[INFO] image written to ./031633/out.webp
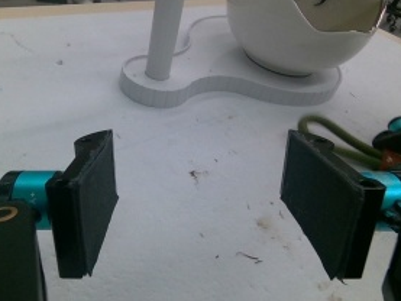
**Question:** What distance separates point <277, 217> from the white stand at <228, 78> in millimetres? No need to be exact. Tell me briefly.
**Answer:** 139 millimetres or so.

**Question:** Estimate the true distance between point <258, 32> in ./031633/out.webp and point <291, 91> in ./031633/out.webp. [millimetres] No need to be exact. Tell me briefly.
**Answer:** approx 61 millimetres

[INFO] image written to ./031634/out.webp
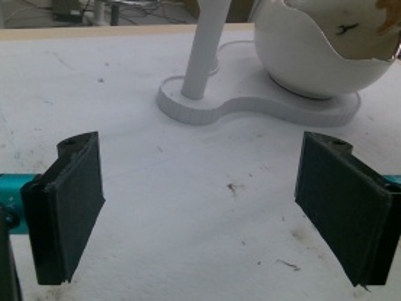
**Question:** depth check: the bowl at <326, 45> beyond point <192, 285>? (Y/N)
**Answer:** Y.

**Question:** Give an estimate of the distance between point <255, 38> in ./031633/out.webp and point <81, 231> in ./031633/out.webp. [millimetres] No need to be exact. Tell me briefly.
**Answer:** About 249 millimetres, straight-line.

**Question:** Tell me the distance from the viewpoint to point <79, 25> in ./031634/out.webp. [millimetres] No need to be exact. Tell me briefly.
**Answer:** It's about 1880 millimetres away.

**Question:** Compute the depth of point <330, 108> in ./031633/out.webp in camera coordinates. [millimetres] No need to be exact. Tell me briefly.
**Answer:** I'd say 319 millimetres.

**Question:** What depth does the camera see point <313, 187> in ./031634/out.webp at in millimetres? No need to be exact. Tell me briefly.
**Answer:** Its depth is about 108 millimetres.

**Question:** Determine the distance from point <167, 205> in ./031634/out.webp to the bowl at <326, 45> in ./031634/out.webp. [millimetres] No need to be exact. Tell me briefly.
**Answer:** I'd say 191 millimetres.

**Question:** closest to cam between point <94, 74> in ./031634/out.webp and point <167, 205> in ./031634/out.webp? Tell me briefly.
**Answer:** Should be point <167, 205> in ./031634/out.webp.

